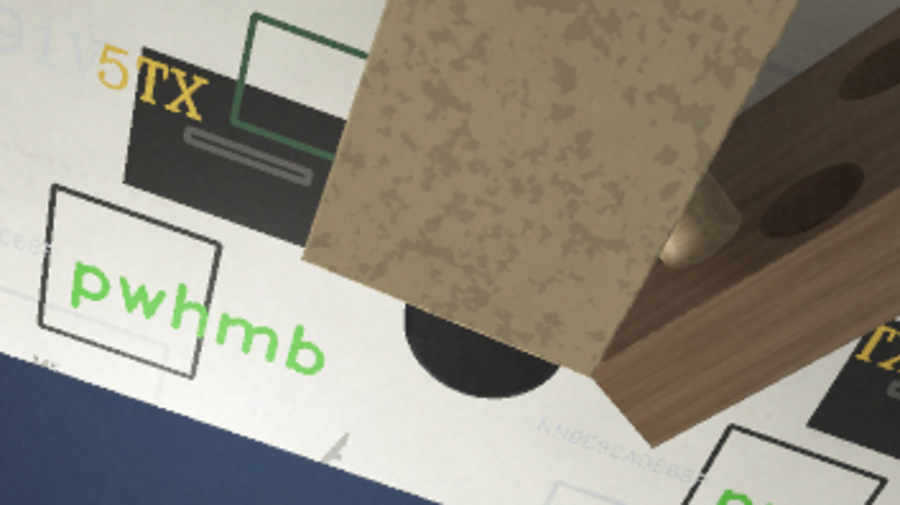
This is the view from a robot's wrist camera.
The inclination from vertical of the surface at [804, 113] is 0 deg.
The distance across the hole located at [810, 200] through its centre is 4 cm.
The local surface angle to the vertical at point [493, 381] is 88 deg.
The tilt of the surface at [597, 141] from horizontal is 0 deg.
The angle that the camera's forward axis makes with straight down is 27 deg.
